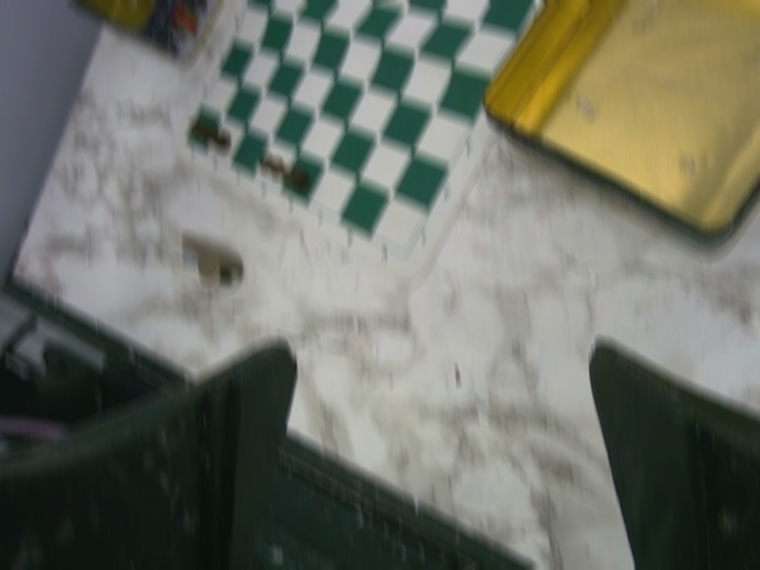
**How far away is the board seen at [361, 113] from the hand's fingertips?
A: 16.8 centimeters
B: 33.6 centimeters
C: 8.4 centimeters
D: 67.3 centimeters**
B

